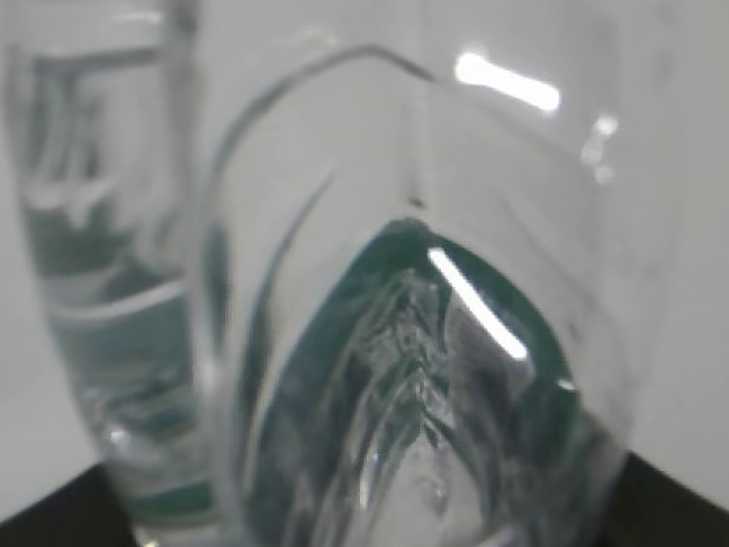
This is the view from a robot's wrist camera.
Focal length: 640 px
In camera coordinates, point (706, 538) has a depth of 2.5 inches.
A straight line from point (648, 495) to point (17, 333) would be 10.3 inches long.
The depth of point (611, 500) is 2.9 inches.
The estimated depth of point (17, 333) from the camera is 10.6 inches.
The direct distance between point (111, 484) and point (611, 500) works out to 2.2 inches.
